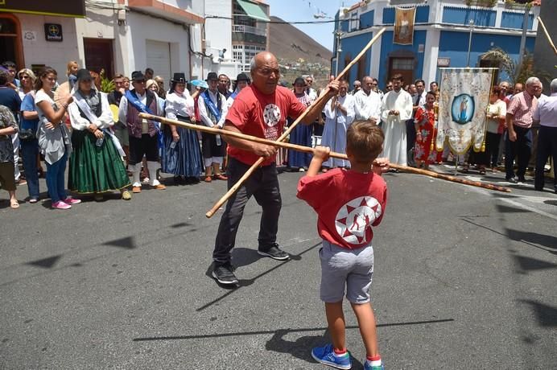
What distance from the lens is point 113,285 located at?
3662 mm

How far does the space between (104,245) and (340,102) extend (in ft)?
17.6

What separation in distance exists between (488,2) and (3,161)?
79.8ft

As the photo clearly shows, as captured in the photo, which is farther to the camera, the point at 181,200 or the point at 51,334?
the point at 181,200

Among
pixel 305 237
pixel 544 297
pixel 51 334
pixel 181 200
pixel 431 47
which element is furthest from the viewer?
pixel 431 47

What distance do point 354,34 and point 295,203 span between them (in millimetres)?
24794

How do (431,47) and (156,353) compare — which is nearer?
(156,353)

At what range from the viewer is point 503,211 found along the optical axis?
5.99m

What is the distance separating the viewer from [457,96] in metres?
8.35

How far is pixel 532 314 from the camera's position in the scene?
3268mm

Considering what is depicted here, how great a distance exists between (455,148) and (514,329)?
601cm

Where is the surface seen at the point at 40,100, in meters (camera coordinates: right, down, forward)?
(-3.04, -1.07, 5.43)

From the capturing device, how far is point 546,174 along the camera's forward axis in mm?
8562

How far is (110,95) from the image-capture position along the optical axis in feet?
25.4

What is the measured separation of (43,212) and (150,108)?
2.26 metres

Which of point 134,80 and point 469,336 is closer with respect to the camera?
point 469,336

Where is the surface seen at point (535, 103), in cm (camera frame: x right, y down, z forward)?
(476, -151, 788)

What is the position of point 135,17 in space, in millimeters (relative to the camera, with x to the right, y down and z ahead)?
(-4774, -5608, 14219)

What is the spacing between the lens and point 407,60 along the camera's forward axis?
24328 mm

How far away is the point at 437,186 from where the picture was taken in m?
7.49

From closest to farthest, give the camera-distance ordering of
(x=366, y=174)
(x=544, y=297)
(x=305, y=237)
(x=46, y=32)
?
(x=366, y=174)
(x=544, y=297)
(x=305, y=237)
(x=46, y=32)

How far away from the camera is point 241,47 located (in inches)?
1832

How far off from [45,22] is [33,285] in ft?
33.0
